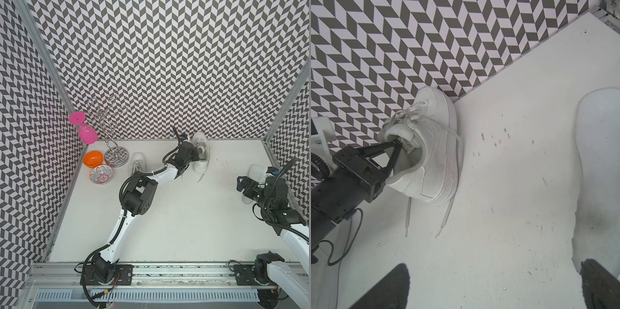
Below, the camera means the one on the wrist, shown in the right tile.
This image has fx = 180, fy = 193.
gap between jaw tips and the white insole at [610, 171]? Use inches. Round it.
The gap is 9 inches.
